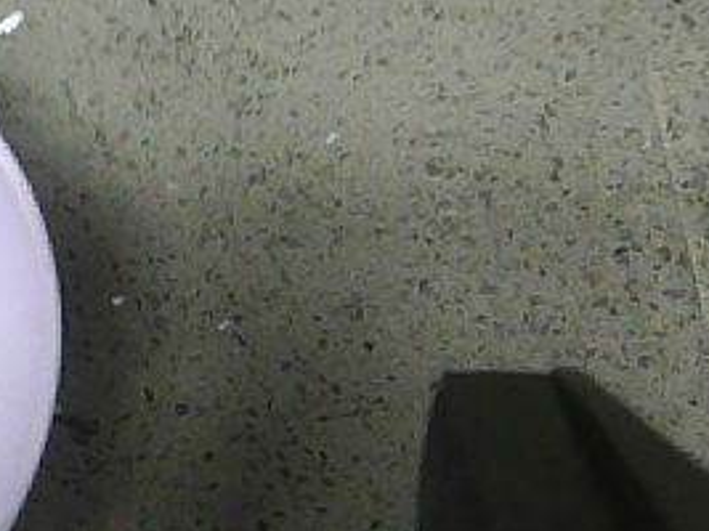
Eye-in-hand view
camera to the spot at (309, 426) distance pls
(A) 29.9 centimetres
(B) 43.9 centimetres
A
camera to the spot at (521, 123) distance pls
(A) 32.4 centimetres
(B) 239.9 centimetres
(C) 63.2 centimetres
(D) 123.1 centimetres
A
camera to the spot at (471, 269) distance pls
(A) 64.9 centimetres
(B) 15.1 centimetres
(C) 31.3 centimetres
C
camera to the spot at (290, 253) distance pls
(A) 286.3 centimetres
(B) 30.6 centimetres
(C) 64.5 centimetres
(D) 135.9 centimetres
B
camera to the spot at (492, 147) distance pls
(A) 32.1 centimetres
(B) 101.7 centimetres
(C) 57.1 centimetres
A
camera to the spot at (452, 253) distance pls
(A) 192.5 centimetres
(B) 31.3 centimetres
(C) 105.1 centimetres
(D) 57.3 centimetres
B
